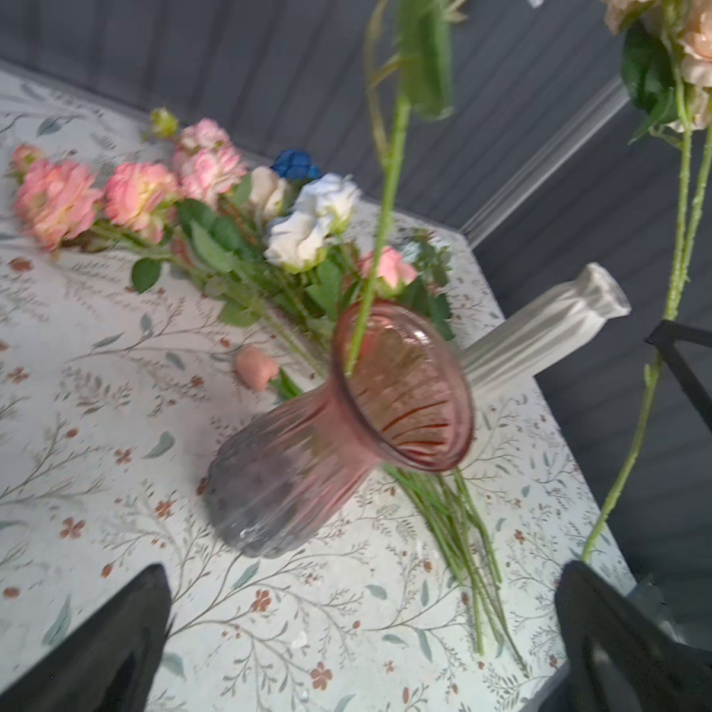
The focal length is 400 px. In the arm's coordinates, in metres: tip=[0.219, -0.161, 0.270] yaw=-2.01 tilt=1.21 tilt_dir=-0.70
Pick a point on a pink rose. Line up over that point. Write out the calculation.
Pink rose: pixel (56, 196)
Going straight down, the gripper lands at: (141, 659)
Gap right in the image ~ -0.160 m
Gap up in the image ~ 0.275 m
Image right, in the arm's axes = (cos(yaw), sin(yaw)) = (cos(-2.01), sin(-2.01)) = (-0.425, -0.905)
Image up, in the arm's axes = (-sin(yaw), cos(yaw)) = (0.905, -0.425)
Move = gap right * image right + gap up * image up = -0.160 * (-0.425, -0.905) + 0.275 * (0.905, -0.425) = (0.317, 0.028) m
New position = tip + move = (0.219, -0.161) + (0.317, 0.028) = (0.536, -0.133) m
Length of the move = sqrt(0.317**2 + 0.028**2) = 0.318 m
Lined up before the move (within 0.02 m)? 0.318 >= 0.02, so no
